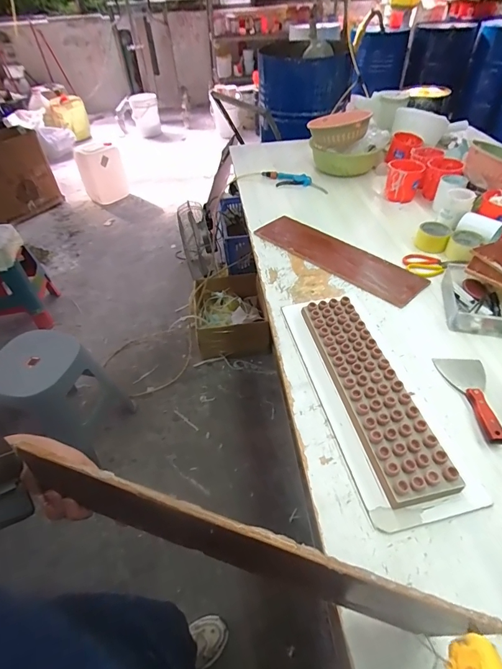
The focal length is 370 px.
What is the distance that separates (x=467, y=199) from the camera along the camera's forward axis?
109.2 cm

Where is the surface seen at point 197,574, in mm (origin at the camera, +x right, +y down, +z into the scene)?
(-179, 812, 1253)

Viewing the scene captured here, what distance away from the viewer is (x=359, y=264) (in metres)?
1.057

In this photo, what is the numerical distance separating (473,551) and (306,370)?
1.337ft

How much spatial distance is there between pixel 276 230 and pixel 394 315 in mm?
490

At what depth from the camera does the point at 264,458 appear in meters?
1.502

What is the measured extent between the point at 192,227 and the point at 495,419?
1916 mm

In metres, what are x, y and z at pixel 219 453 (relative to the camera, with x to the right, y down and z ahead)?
(-0.132, 0.494, 1.534)

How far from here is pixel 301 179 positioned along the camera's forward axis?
1.457 meters

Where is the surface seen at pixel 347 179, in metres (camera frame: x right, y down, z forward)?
(0.401, -0.646, 1.543)

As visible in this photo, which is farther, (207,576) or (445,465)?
(207,576)

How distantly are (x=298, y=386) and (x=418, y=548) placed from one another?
0.339 m

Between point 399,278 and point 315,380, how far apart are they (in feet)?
1.376

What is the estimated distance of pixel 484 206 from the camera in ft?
3.728

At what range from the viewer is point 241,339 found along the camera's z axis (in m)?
1.812

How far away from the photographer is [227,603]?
3.951 ft

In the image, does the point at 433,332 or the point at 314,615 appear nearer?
the point at 433,332

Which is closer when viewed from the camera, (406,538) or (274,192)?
(406,538)

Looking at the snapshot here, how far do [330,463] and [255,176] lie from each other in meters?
1.246

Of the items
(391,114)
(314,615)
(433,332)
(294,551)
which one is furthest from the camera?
(391,114)

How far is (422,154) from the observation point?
4.493 feet

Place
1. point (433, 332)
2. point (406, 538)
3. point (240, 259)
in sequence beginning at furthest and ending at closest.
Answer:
point (240, 259), point (433, 332), point (406, 538)

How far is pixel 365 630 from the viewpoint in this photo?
489 mm
